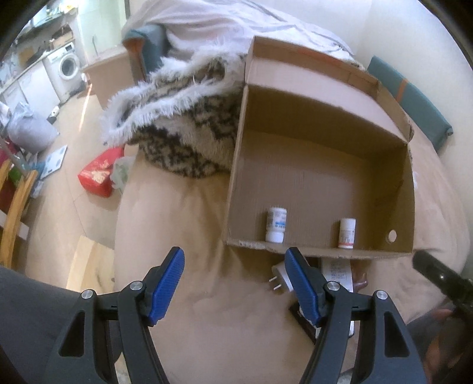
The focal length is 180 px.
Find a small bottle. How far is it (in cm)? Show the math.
Pixel: (276, 215)
Edges: (266, 224), (285, 226)
Size in pixels = √((285 - 266)² + (226 - 224)²) = 19 px
Actual size ≈ 2.6 cm
Depth = focal length · actual size / size in pixels = 180 · 2.6 / 19 = 24.6 cm
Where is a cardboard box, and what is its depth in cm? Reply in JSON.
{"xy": [324, 136], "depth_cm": 25.8}
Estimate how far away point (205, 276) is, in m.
0.220
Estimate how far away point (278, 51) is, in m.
0.259
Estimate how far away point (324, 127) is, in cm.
23.3
